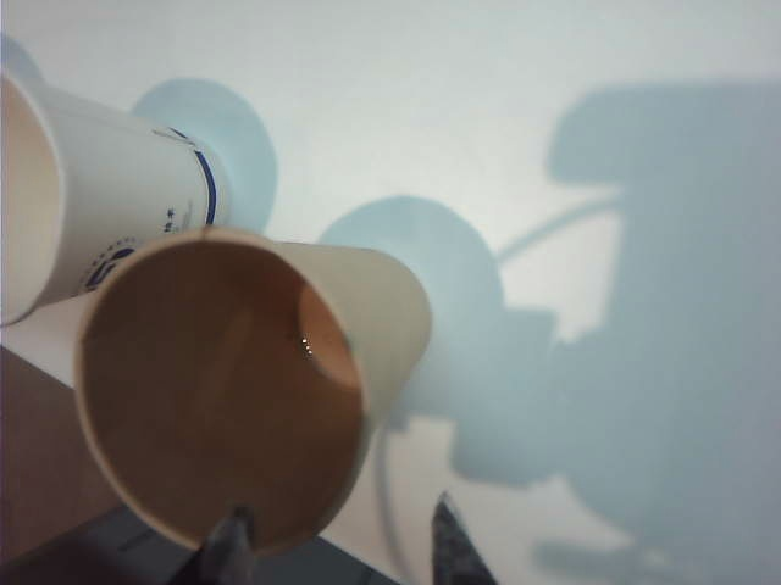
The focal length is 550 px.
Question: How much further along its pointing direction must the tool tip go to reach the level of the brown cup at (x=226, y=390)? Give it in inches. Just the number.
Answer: 3

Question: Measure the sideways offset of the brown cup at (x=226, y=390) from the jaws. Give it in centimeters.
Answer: left by 5

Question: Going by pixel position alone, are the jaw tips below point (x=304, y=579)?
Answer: no

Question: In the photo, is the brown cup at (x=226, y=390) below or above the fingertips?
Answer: above

